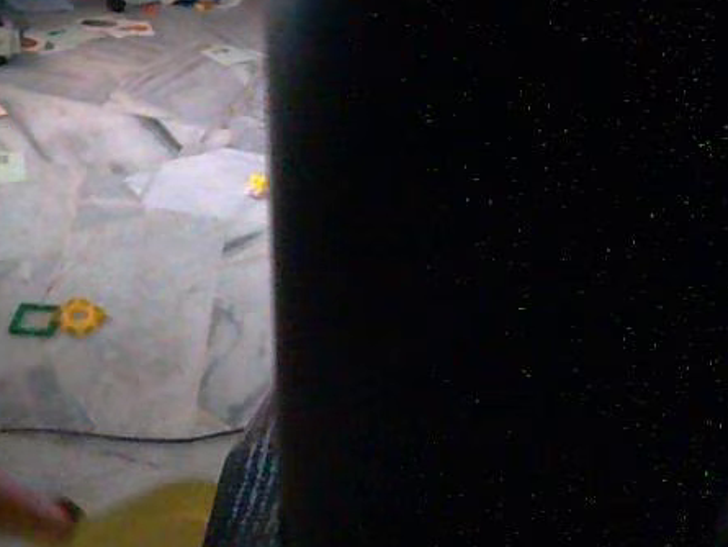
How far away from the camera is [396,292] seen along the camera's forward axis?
51 mm

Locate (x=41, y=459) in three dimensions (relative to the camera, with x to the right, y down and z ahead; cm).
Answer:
(-45.5, 26.1, 92.0)

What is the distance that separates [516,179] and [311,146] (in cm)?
1.5

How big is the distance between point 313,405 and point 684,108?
0.116ft

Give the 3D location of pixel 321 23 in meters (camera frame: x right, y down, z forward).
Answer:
(-0.003, -0.018, 0.047)

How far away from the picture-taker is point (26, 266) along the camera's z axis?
1.214m

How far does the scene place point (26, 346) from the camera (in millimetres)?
1072

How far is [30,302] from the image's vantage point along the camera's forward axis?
1147mm

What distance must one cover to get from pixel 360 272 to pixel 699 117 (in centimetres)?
2.6

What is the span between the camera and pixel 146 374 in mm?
1073

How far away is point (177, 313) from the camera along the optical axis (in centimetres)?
119.3

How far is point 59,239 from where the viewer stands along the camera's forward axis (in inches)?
50.74

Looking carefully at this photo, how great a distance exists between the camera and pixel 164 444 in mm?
977

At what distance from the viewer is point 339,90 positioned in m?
0.048

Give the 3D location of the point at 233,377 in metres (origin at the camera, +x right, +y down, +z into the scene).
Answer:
(-0.219, 0.173, 1.101)

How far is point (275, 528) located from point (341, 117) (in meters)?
0.040
